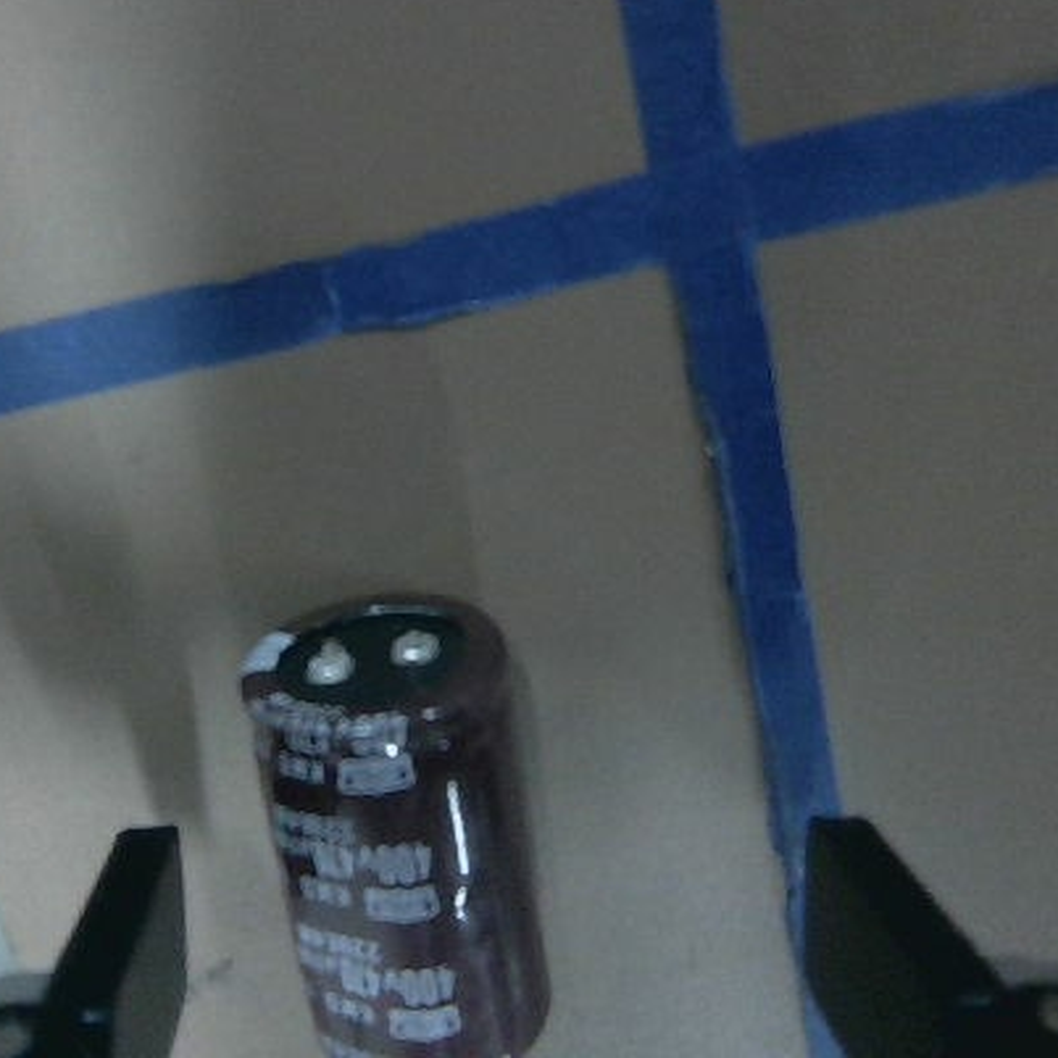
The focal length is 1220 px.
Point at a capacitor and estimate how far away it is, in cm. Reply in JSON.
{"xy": [375, 696], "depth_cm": 13.0}
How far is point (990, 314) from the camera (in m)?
0.14
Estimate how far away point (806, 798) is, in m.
0.16
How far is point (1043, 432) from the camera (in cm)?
14.3
